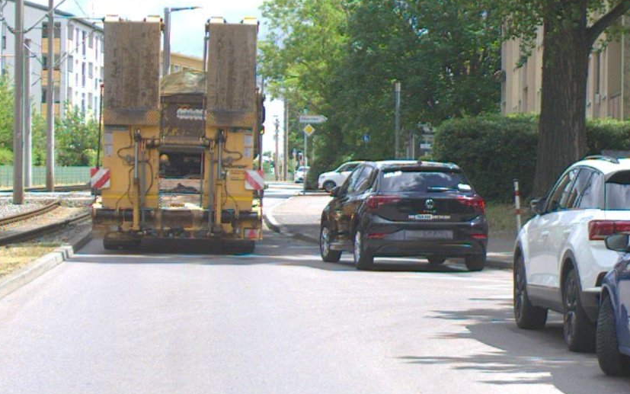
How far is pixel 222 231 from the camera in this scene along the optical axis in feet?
126

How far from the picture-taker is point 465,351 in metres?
20.7

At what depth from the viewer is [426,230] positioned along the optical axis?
33.8m

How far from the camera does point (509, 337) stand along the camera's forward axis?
2248 cm

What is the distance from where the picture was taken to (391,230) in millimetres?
33944

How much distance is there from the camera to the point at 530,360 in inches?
790

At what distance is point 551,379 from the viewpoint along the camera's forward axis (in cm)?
1844

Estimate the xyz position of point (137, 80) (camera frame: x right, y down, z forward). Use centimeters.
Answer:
(-259, -169, 3802)

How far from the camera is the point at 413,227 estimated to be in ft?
110

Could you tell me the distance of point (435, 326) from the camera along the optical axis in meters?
24.0
